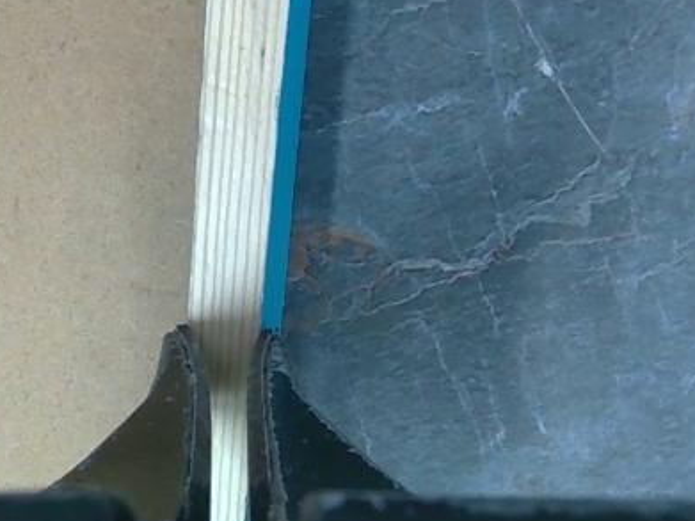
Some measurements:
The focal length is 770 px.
**Question:** what depth is the spot at <15, 280> at
**Answer:** Approx. 158 mm.

**Question:** what depth is the spot at <207, 303> at
**Answer:** Approx. 143 mm.

**Question:** what depth is the spot at <457, 189> at
**Answer:** Approx. 154 mm.

**Question:** what depth is the spot at <649, 237> at
**Answer:** Approx. 151 mm.

**Question:** what depth is the spot at <210, 175> at
**Answer:** Approx. 142 mm.

**Question:** what depth is the spot at <102, 88> at
**Answer:** Approx. 148 mm.

**Question:** Determine whether the spot at <176, 502> is positioned at a distance of less than 40 mm from the camera. Yes or no?
**Answer:** No.

**Question:** What's the spatial distance between the spot at <15, 280> and the spot at <176, 502>?
**Answer:** Approx. 105 mm.

